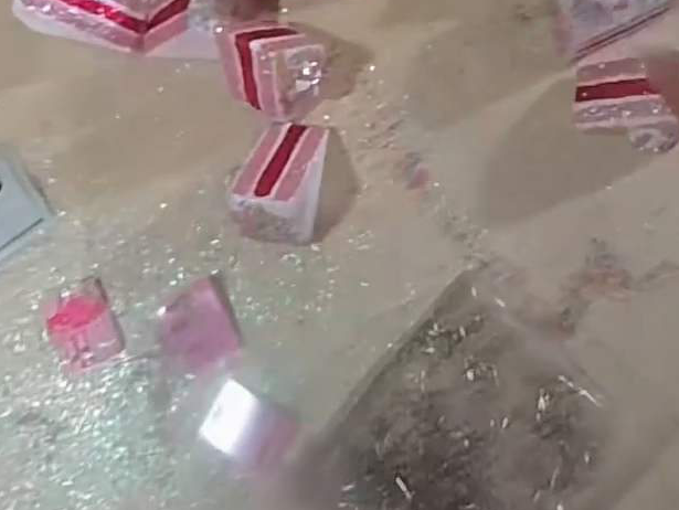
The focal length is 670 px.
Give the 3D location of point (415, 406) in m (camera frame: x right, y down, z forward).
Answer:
(0.058, 0.110, 0.505)

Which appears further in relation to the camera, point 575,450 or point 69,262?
point 69,262

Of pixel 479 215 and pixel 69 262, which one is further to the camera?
pixel 69 262

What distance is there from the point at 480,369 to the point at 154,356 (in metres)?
0.251

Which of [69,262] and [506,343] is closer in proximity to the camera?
[506,343]

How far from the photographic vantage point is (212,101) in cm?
53.6

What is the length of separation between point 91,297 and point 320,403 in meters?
0.199

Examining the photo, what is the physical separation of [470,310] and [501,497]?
0.440ft

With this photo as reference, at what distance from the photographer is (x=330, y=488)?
0.525m

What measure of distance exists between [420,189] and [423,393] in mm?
152

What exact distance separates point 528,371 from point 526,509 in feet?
0.318

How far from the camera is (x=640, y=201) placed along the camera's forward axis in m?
0.476

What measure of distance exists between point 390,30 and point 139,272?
27.4 cm

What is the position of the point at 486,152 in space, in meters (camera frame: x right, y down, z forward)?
(0.113, -0.079, 0.495)

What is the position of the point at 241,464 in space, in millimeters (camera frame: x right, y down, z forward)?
(-72, 156, 539)

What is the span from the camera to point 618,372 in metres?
0.483

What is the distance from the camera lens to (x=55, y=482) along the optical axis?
559mm

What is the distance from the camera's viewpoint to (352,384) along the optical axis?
51.6 cm

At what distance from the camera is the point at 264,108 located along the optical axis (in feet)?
1.642

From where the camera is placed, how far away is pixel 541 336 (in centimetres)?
48.7

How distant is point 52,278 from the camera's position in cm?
55.5
